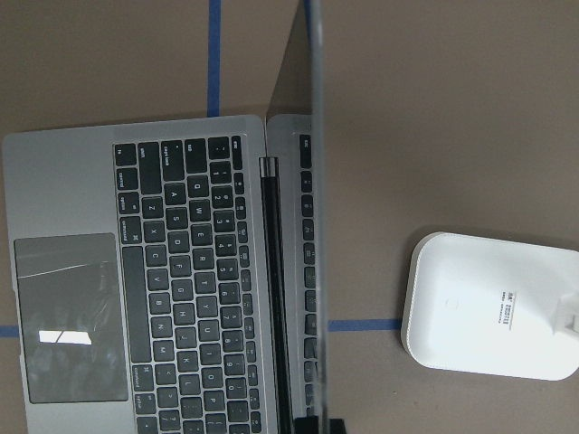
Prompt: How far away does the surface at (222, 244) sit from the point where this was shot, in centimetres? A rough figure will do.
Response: 35cm.

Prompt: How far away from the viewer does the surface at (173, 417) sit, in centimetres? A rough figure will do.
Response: 35cm.

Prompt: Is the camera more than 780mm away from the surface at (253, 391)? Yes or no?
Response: No.

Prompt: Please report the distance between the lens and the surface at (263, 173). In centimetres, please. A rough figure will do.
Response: 35cm.

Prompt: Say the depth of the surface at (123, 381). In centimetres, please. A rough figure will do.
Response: 34cm.

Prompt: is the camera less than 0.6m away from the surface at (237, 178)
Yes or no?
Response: Yes.

